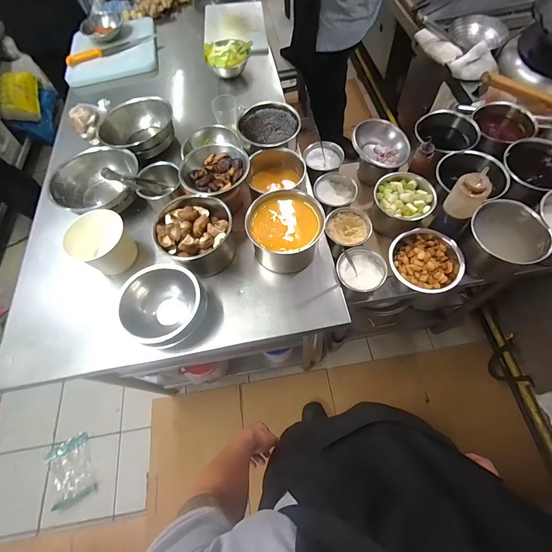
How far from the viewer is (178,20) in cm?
134.8

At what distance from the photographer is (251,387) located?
1444mm

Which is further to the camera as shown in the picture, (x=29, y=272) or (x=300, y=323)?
(x=29, y=272)

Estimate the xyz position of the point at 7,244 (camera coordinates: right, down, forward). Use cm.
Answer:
(-160.4, -19.0, 180.6)

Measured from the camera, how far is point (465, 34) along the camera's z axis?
1256 mm

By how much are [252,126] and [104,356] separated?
2.307ft

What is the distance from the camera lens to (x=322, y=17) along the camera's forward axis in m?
1.074

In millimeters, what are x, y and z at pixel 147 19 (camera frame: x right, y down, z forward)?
(-536, -1074, 1225)

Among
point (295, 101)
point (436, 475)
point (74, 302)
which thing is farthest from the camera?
point (295, 101)

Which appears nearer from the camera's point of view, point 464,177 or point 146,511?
point 464,177

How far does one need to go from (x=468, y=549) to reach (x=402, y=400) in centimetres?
131.0

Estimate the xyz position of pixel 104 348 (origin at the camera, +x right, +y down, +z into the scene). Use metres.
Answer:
(-0.405, 0.170, 0.717)

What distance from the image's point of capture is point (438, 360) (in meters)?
1.404

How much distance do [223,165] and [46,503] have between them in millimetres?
1580

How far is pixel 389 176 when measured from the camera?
80.9 cm

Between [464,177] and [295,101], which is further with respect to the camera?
[295,101]

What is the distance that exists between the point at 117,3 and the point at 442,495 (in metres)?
2.068

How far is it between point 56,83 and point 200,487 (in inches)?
82.04

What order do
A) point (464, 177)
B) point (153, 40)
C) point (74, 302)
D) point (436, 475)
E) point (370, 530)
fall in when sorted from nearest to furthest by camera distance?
1. point (370, 530)
2. point (436, 475)
3. point (464, 177)
4. point (74, 302)
5. point (153, 40)

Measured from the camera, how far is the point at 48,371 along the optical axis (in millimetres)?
674

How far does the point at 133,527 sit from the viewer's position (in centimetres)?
123.1

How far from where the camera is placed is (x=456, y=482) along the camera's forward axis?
251 mm

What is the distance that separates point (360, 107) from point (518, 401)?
2017 mm
